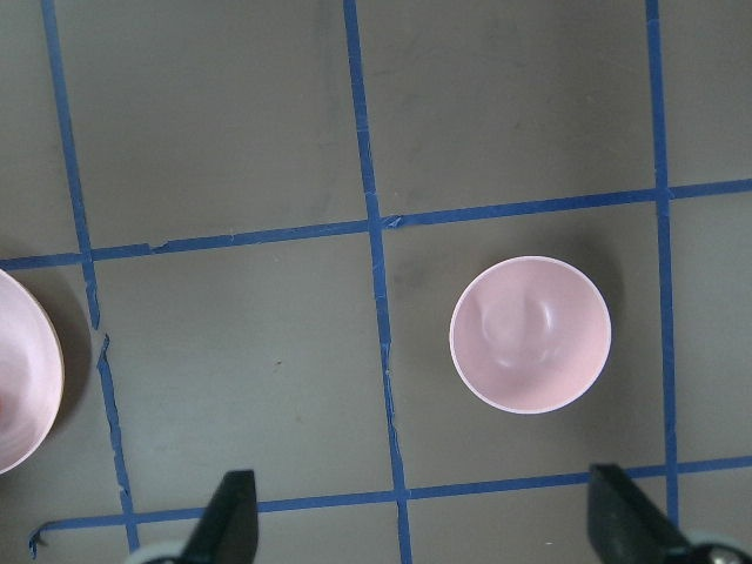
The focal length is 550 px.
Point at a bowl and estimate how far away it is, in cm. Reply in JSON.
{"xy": [531, 322], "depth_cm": 44.8}
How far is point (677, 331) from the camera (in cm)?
45.3
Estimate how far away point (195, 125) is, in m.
0.437
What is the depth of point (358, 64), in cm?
42.9
